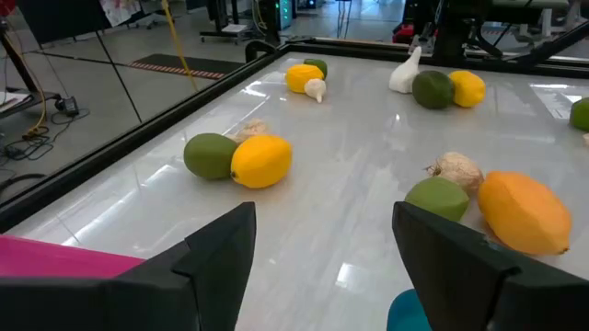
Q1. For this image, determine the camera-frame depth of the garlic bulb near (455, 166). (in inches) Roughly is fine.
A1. 11 inches

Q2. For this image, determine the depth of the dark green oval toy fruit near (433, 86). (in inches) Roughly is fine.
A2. 17 inches

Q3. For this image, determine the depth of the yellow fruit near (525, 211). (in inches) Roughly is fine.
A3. 9 inches

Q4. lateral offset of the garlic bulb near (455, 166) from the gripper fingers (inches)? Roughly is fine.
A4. 5 inches to the right

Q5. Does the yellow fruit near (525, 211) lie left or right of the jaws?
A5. right

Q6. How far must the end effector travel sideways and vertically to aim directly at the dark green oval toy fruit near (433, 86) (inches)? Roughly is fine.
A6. 7 inches to the right, 1 inch up

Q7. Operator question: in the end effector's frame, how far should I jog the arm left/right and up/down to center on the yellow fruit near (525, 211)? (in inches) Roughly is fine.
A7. 6 inches to the right and 2 inches down

